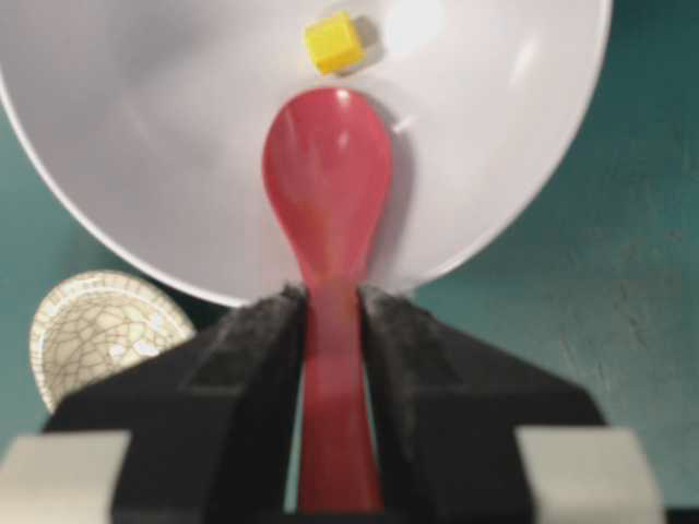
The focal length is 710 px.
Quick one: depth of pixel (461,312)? roughly 24.6 centimetres
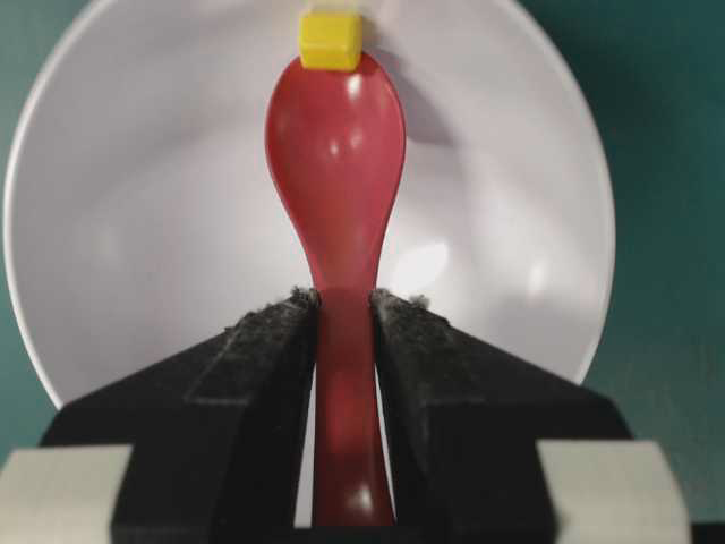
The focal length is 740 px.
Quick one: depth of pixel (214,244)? roughly 22.9 centimetres
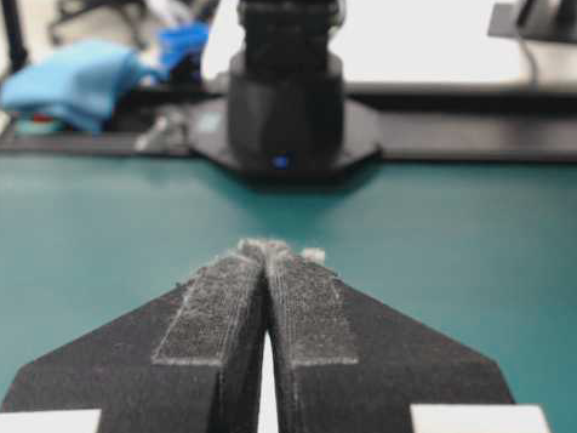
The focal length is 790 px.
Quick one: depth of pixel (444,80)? roughly 99.1 centimetres
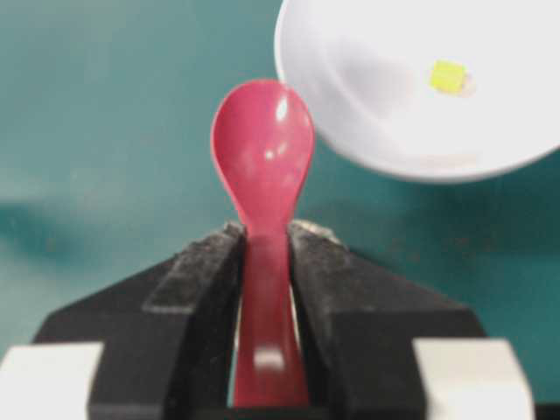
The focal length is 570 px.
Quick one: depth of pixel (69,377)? roughly 7.1 centimetres
